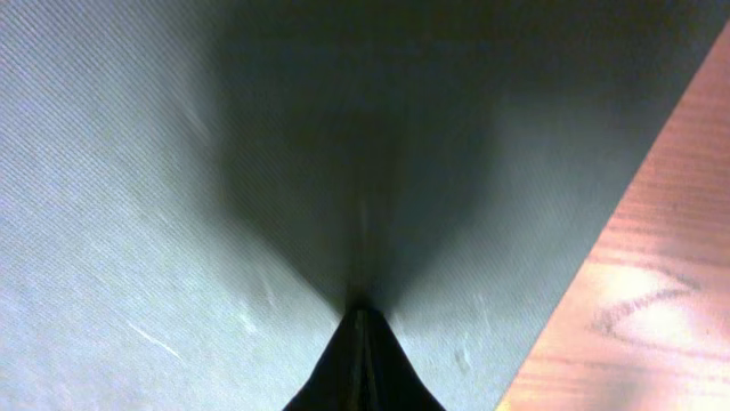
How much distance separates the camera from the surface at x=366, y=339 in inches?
The z-distance from the camera to the surface at x=366, y=339 is 3.0 inches.
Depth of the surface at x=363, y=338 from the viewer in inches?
Seen from the camera, the surface at x=363, y=338 lies at a depth of 3.1 inches.
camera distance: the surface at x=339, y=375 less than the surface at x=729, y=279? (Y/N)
Y
